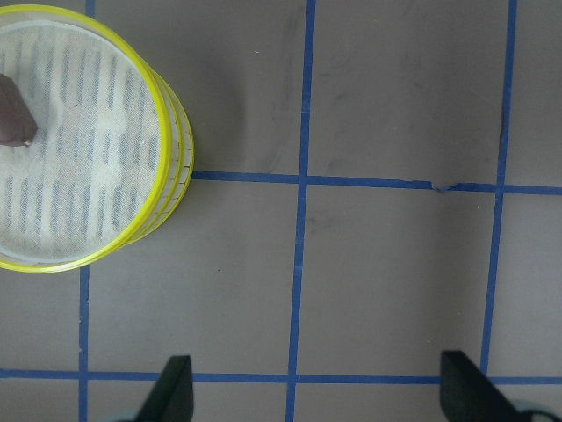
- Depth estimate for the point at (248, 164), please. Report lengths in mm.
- Around 465 millimeters.
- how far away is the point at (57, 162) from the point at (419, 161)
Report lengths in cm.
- Somewhere around 38.1 centimeters.
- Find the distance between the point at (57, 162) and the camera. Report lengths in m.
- 0.370 meters.
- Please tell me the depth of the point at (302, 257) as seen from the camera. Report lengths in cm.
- Depth: 47.8 centimeters.
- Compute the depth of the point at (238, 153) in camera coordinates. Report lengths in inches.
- The camera is 18.2 inches from the point at (238, 153).
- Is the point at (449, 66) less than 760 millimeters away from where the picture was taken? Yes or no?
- Yes.
